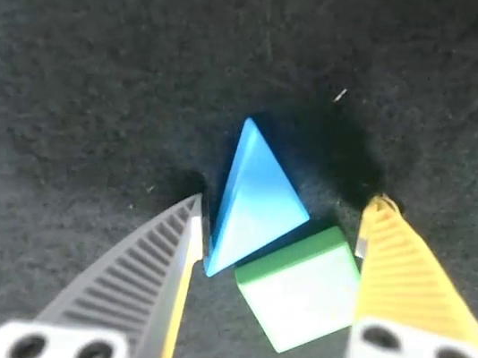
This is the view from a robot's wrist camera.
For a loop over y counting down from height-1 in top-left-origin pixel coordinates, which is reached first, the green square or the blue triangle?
The green square.
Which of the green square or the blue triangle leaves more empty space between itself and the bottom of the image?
The blue triangle.
